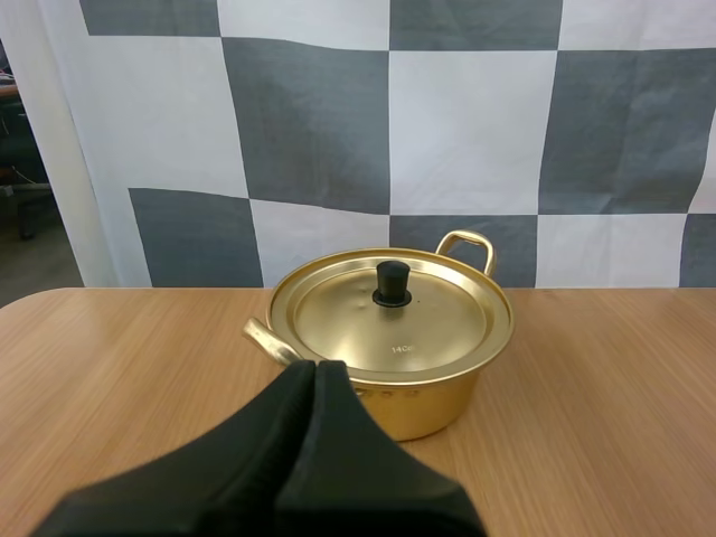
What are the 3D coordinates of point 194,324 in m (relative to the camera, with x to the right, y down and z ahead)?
(-0.162, 0.054, 0.408)

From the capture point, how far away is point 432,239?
0.454 meters

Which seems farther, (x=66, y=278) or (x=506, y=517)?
(x=66, y=278)

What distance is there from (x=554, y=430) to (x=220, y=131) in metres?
0.405

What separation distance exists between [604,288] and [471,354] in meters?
0.285

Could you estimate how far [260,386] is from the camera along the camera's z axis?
0.335m

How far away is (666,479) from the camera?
0.261 metres

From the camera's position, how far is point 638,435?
0.290 meters

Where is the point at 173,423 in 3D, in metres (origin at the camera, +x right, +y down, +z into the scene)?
(-0.134, 0.109, 0.302)

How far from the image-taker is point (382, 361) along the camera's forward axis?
0.254 m

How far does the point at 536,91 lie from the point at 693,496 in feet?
1.139

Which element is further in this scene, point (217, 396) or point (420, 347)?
point (217, 396)

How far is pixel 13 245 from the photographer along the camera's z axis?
90.83 inches

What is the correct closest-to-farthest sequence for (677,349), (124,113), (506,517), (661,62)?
(506,517), (677,349), (661,62), (124,113)

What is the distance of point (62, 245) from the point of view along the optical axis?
2.303 meters

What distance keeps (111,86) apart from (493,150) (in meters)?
0.402

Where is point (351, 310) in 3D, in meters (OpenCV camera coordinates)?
(-0.009, 0.029, 0.295)

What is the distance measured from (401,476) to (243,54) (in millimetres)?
434

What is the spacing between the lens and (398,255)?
14.52 inches

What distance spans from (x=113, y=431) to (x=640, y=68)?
540 mm

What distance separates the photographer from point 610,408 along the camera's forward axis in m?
0.312

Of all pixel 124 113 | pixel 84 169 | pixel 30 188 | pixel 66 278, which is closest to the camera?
pixel 124 113

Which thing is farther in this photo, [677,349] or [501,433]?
[677,349]
